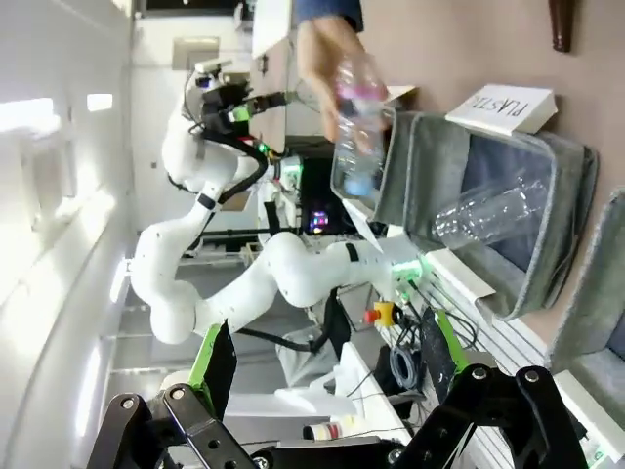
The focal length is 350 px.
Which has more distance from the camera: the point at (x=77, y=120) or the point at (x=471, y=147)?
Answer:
The point at (x=77, y=120)
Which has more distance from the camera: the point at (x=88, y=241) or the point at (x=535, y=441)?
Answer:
The point at (x=88, y=241)
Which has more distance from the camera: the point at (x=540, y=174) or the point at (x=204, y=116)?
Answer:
The point at (x=204, y=116)
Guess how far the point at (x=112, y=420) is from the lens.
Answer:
8.5 cm
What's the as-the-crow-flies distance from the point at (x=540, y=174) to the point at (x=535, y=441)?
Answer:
42.5 cm
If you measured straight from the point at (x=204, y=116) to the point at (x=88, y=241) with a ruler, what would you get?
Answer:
331.7 cm
